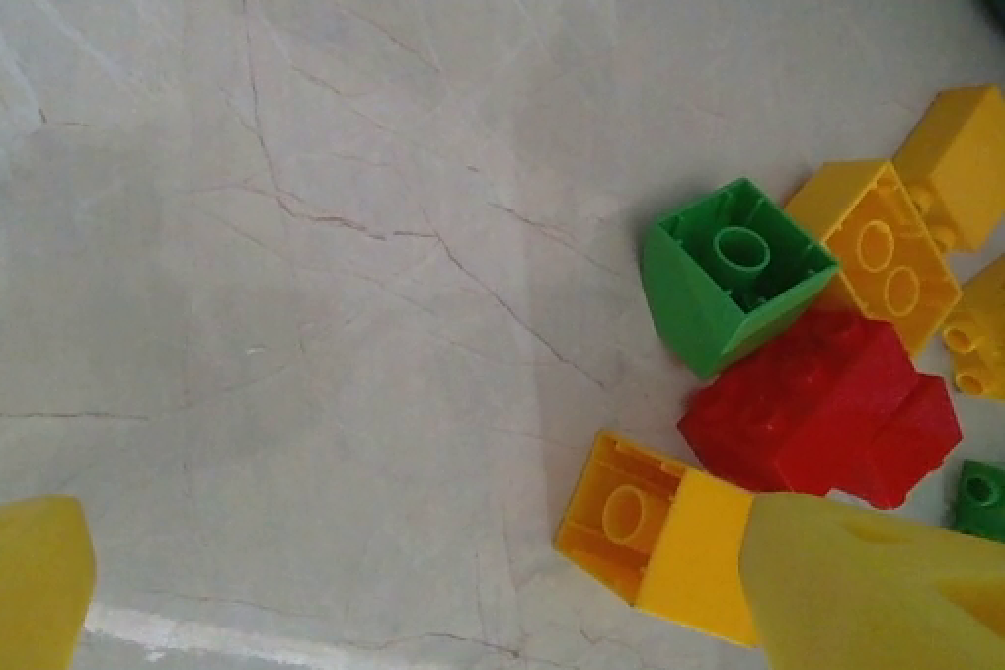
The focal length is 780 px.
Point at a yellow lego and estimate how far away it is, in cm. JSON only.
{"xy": [650, 526], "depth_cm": 16.6}
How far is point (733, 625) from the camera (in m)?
0.169
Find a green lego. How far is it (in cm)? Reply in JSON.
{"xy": [729, 265], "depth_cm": 17.7}
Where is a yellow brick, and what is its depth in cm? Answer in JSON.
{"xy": [966, 161], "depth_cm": 21.7}
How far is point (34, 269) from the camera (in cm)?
14.2
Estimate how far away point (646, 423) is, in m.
0.197
